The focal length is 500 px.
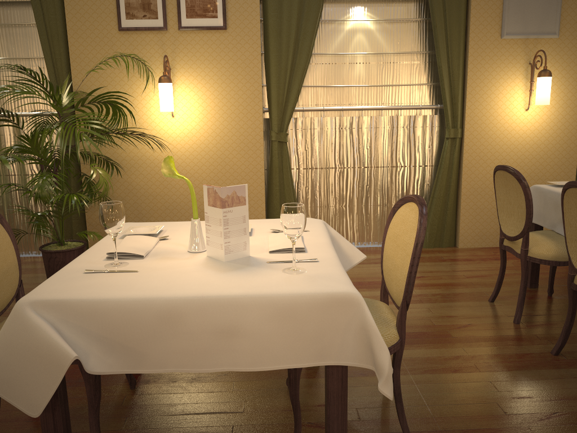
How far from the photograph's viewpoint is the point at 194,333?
1494mm

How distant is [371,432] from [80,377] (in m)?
1.47

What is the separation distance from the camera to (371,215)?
16.0 ft

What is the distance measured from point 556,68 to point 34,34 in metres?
4.69

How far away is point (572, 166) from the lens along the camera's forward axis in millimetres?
4677

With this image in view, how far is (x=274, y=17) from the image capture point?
14.2 feet

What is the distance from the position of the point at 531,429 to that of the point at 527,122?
3.30 meters

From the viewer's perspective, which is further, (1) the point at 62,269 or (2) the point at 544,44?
(2) the point at 544,44

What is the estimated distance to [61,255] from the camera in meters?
3.83

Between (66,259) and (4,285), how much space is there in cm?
188

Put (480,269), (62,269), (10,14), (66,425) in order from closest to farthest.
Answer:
(66,425)
(62,269)
(480,269)
(10,14)

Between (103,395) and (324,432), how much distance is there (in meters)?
1.06

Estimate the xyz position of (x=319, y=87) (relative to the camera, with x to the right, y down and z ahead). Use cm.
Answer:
(29, -121, 467)

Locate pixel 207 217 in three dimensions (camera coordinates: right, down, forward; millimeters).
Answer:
(-301, 5, 1859)

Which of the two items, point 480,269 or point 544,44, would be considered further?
point 544,44

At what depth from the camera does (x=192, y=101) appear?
4423 millimetres

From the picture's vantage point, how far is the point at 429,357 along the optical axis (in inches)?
104

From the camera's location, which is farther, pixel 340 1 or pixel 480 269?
pixel 340 1

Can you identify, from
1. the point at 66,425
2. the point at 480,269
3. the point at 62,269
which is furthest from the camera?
the point at 480,269

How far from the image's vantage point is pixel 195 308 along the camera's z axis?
1483 mm

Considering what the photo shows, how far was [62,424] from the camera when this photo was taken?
5.25ft

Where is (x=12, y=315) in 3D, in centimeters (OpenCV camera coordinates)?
(-81, 29, 146)

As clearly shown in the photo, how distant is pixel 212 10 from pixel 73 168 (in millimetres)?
1874
